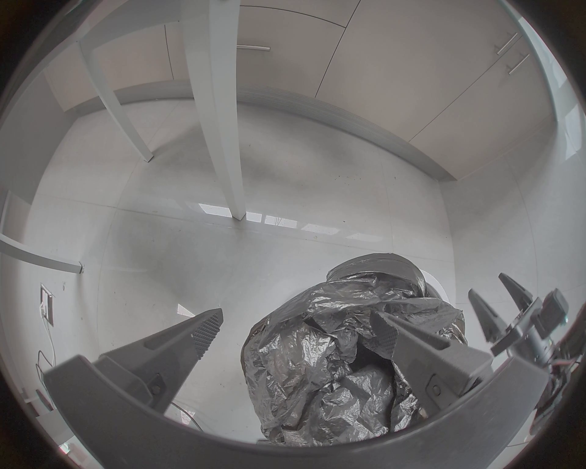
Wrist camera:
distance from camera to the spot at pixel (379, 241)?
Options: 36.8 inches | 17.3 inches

17.3 inches

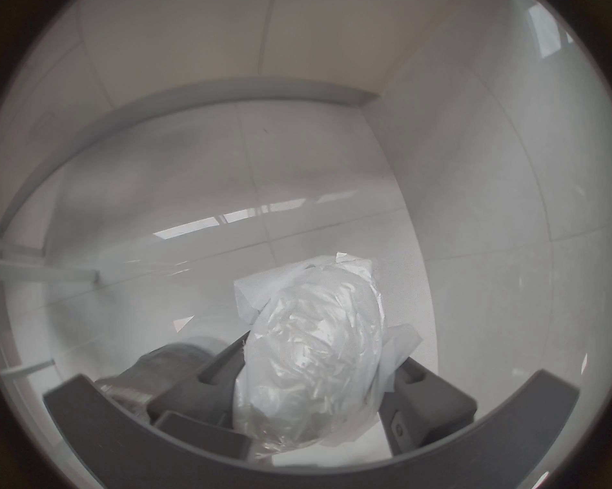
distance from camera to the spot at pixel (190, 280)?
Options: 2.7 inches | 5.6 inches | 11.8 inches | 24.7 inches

11.8 inches

